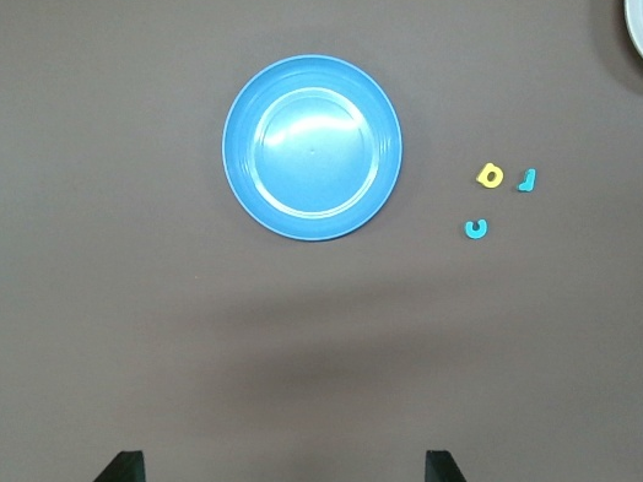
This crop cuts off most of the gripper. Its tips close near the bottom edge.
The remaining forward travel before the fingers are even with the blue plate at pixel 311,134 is 39.1 centimeters.
